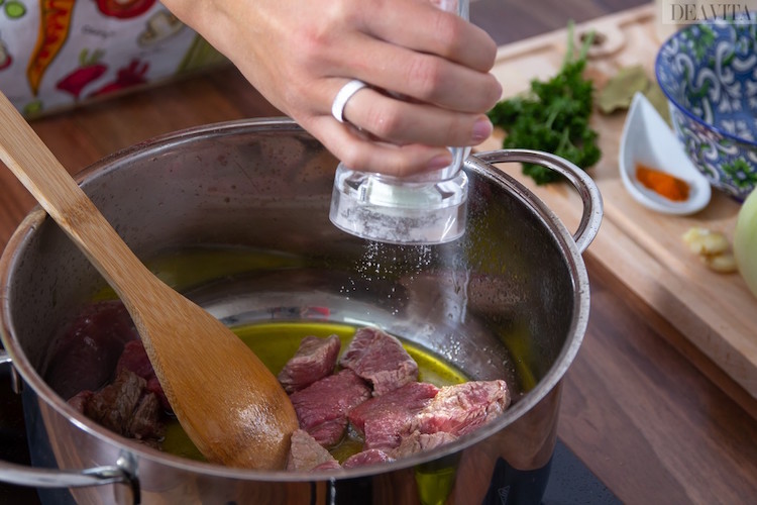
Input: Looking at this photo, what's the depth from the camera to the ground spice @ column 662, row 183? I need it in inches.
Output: 34.3in, roughly.
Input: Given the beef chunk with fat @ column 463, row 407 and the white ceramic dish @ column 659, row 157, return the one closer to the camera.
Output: Looks like the beef chunk with fat.
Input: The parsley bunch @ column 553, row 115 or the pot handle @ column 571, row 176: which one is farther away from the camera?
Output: My answer is the parsley bunch.
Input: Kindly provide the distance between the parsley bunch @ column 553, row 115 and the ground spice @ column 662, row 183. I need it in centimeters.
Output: My estimate is 7.9cm.
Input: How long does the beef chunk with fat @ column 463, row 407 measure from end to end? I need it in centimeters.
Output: I'd put the beef chunk with fat @ column 463, row 407 at 5.0cm.
